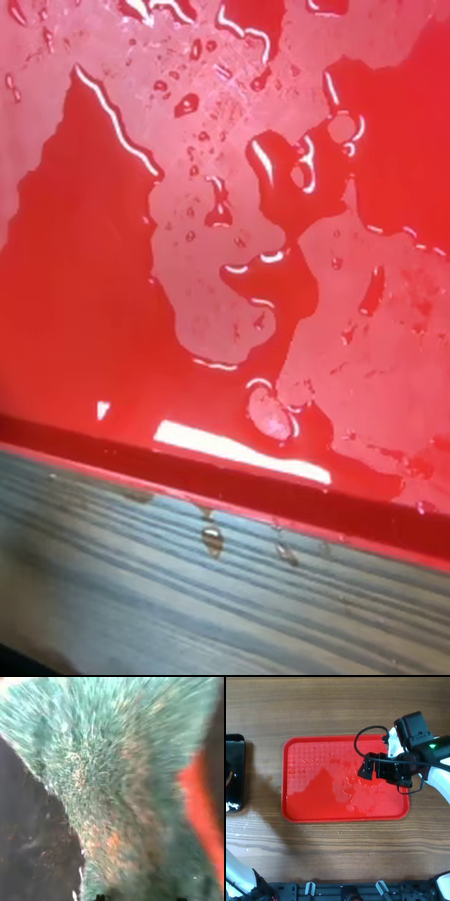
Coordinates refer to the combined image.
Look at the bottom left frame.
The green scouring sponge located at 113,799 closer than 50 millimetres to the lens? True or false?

False.

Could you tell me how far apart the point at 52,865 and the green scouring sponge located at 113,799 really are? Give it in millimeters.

34

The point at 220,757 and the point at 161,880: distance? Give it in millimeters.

48

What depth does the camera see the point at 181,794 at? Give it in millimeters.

100

